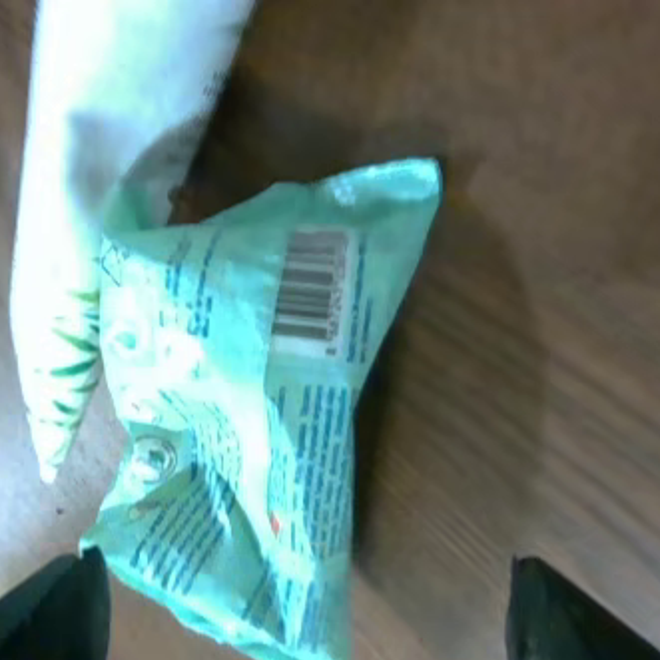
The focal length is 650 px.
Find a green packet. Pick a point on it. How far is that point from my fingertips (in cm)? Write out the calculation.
Where the fingertips would meet: at (288, 594), depth ≈ 9.5 cm
Green packet: at (252, 296), depth ≈ 12.9 cm
Forward = object depth - fingertip depth = 12.9 - 9.5 = 3.4 cm
Right of the fingertips ≈ -0.7 cm
Down from the fingertips ≈ -4.7 cm
Straight-line distance = sqrt(forward^2 + right^2 + down^2) = sqrt(3.4^2 + (-0.7)^2 + (-4.7)^2) = 5.8 cm
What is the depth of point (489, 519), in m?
0.149
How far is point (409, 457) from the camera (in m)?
0.158
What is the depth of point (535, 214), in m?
0.129
